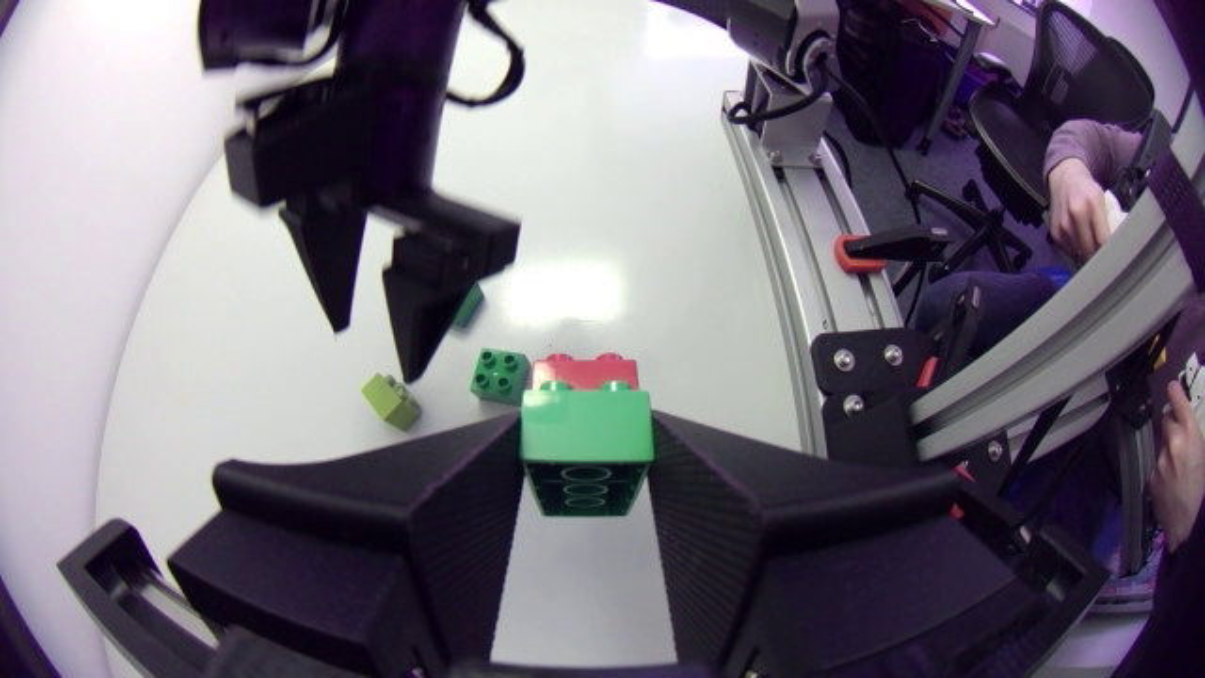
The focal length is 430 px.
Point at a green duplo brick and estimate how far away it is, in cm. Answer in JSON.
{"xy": [588, 424], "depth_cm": 10.4}
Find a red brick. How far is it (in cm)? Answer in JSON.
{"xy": [588, 370], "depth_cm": 13.2}
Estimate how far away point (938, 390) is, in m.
0.14
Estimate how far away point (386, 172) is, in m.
0.16
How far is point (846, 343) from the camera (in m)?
0.23
